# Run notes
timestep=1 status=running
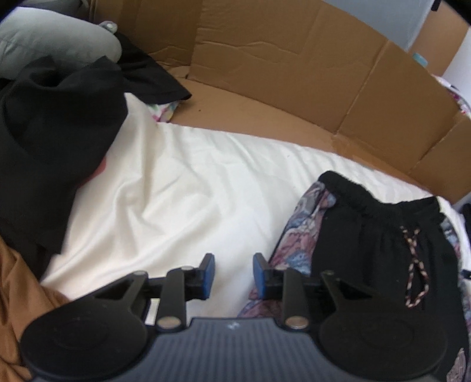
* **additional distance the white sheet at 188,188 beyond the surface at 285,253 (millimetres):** 43
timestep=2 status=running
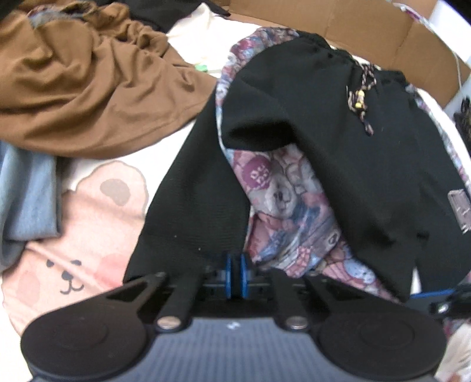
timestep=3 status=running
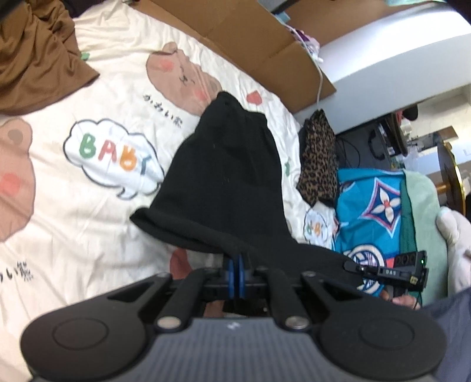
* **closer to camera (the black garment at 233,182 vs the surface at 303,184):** black garment at 233,182
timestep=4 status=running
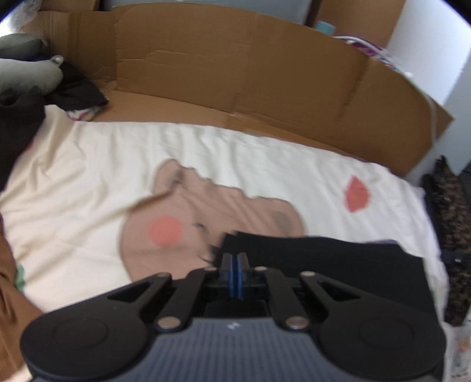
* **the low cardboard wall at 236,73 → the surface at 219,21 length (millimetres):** 107
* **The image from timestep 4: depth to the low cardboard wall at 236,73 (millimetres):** 343
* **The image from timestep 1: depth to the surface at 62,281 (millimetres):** 109
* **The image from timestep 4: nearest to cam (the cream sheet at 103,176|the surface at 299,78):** cream sheet at 103,176
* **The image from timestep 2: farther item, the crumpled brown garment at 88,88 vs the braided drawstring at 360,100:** braided drawstring
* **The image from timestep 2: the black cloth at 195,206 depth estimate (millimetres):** 162
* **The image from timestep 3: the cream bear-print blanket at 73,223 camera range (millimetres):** 225
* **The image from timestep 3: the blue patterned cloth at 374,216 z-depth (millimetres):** 636
